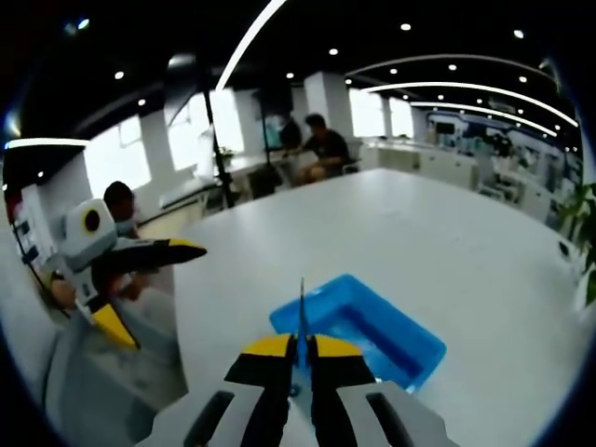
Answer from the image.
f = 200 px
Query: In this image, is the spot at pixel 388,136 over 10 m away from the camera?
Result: Nope
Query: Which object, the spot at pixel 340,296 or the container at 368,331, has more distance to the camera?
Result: spot at pixel 340,296
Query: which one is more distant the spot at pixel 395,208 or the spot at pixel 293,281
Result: spot at pixel 395,208
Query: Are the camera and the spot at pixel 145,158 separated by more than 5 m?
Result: Nope
